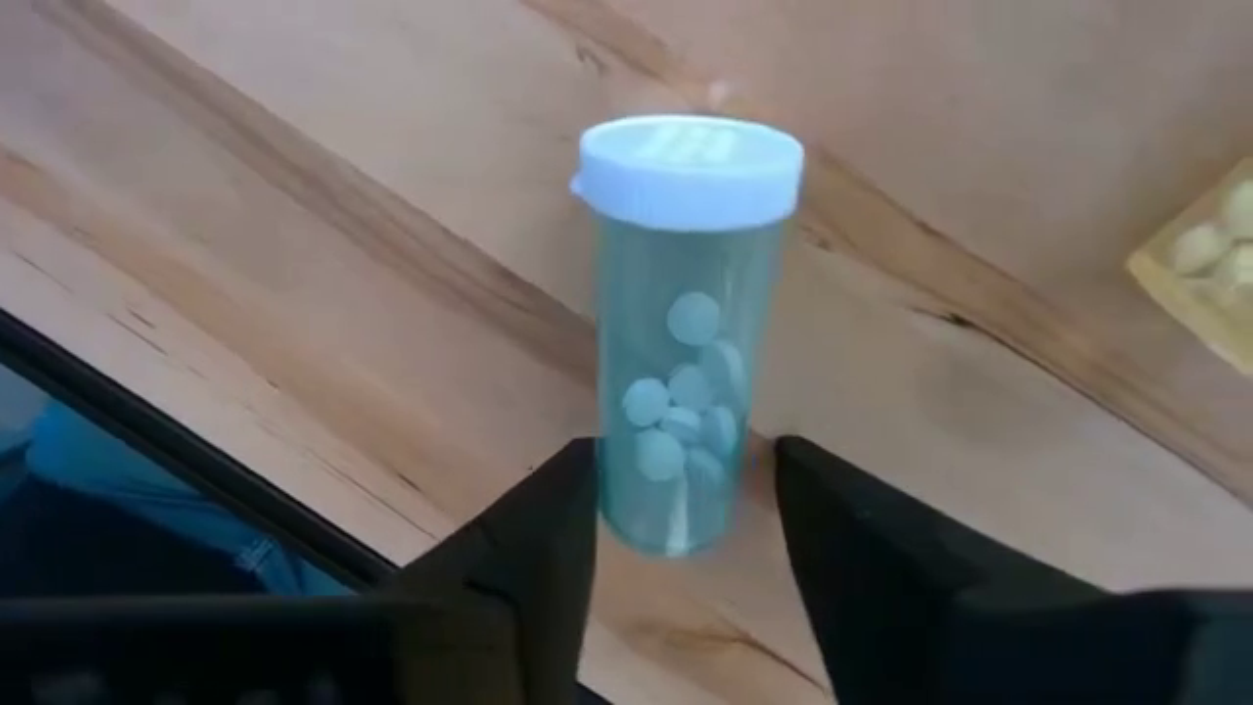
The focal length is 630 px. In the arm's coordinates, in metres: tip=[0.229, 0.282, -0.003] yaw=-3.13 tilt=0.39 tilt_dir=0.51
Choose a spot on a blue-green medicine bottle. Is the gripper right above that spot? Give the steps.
Blue-green medicine bottle: pixel (686, 353)
Going straight down, the gripper lands at: (698, 459)
Error right in the image ≈ -0.002 m
Error up in the image ≈ 0.026 m
Image right, in the arm's axes = (cos(yaw), sin(yaw)) = (cos(-3.13), sin(-3.13)) = (-1.000, -0.012)
Image up, in the arm's axes = (-sin(yaw), cos(yaw)) = (0.012, -1.000)
Move = error right × image right + error up × image up = -0.002 × (-1.000, -0.012) + 0.026 × (0.012, -1.000) = (0.002, -0.026) m
New position = tip + move = (0.229, 0.282) + (0.002, -0.026) = (0.231, 0.256) m
Length of the move = √(0.002² + (-0.026)²) = 0.026 m
Lined up (within 0.02 m)? 0.026 ≥ 0.02, so no
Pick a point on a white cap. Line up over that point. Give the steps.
White cap: pixel (690, 165)
Going straight down, the gripper lands at: (698, 459)
Error right in the image ≈ -0.001 m
Error up in the image ≈ 0.053 m
Image right, in the arm's axes = (cos(yaw), sin(yaw)) = (cos(-3.13), sin(-3.13)) = (-1.000, -0.012)
Image up, in the arm's axes = (-sin(yaw), cos(yaw)) = (0.012, -1.000)
Move = error right × image right + error up × image up = -0.001 × (-1.000, -0.012) + 0.053 × (0.012, -1.000) = (0.002, -0.053) m
New position = tip + move = (0.229, 0.282) + (0.002, -0.053) = (0.231, 0.229) m
Length of the move = √(0.002² + (-0.053)²) = 0.053 m
Already lined up (within 0.02 m)? 0.053 ≥ 0.02, so no
